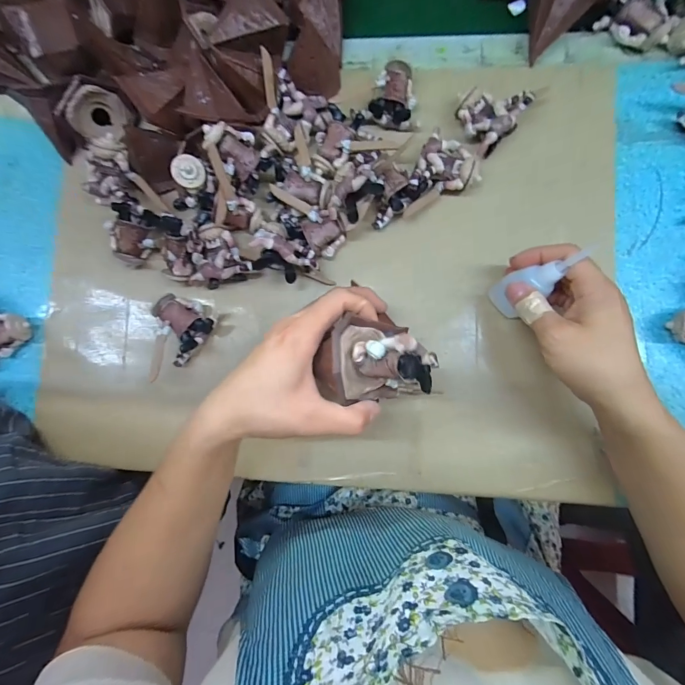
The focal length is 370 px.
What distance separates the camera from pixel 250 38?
1.127ft

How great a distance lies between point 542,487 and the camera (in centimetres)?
32.3

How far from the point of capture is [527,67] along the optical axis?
1.172 feet

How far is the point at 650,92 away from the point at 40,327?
0.632m

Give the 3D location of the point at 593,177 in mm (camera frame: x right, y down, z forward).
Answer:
(232, -153, 341)

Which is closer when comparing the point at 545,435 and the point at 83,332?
the point at 545,435

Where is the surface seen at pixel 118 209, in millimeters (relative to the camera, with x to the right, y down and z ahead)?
(-201, -119, 330)

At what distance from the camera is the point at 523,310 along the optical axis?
287mm

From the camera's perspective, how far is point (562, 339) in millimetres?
258

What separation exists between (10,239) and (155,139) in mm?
208

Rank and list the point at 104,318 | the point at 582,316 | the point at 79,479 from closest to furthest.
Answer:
the point at 582,316 < the point at 79,479 < the point at 104,318

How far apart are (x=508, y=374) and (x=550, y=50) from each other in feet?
1.044

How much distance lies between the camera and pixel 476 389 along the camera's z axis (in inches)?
13.22

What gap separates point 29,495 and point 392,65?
47.6 centimetres

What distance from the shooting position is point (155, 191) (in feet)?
1.189

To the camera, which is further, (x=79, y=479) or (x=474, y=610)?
(x=79, y=479)

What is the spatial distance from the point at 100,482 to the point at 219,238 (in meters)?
0.249

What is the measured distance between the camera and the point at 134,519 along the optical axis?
0.880 ft

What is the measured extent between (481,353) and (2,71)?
1.843 feet

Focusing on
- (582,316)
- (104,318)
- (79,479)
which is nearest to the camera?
(582,316)

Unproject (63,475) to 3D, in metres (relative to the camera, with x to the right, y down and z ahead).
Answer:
(-0.231, 0.110, 0.306)

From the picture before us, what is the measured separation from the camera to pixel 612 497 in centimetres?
31.9
